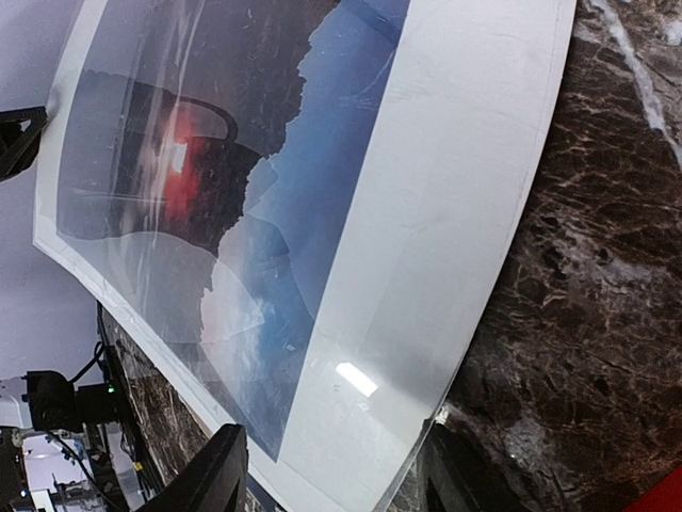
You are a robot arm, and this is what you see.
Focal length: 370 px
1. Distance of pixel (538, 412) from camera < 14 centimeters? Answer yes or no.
yes
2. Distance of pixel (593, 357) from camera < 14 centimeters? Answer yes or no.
yes
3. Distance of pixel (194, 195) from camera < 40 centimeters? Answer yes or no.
yes
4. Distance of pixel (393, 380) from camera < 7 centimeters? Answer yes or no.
no
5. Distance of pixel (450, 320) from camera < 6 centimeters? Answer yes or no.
no
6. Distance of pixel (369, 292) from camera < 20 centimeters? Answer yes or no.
yes
